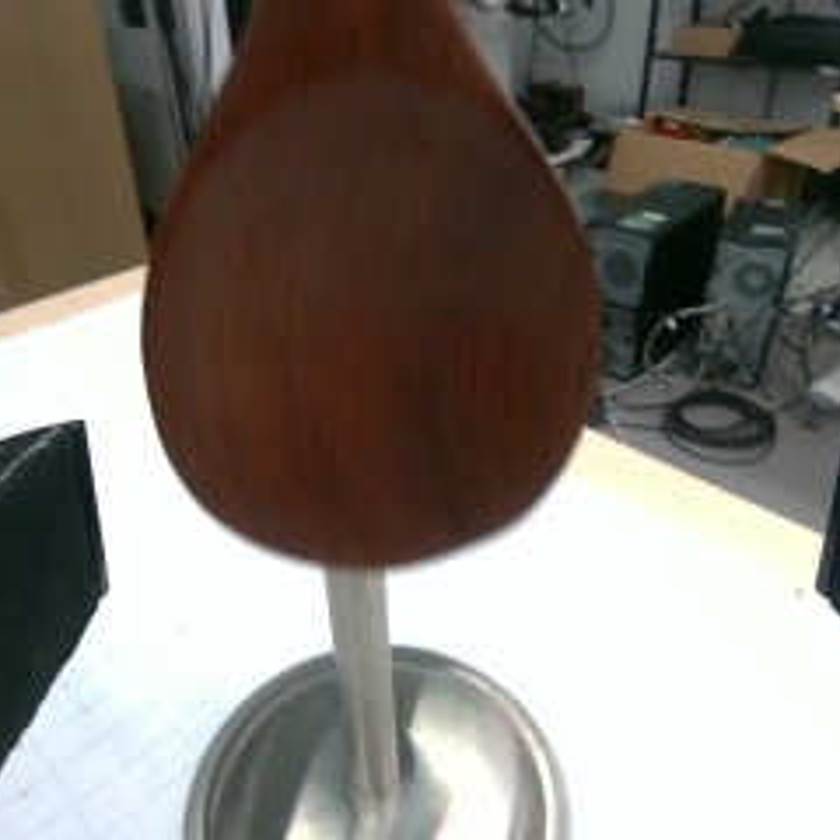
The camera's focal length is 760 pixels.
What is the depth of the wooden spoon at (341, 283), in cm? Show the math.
Actual size ≈ 6.9 cm
Endpoints: (148, 283), (593, 283)
Size in pixels = 593 − 148 = 445 px
Depth = focal length × actual size ÷ size in pixels = 760 × 6.9 ÷ 445 = 11.8 cm
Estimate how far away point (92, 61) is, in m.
1.854
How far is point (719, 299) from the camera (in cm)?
166.3
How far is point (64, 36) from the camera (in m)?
1.792
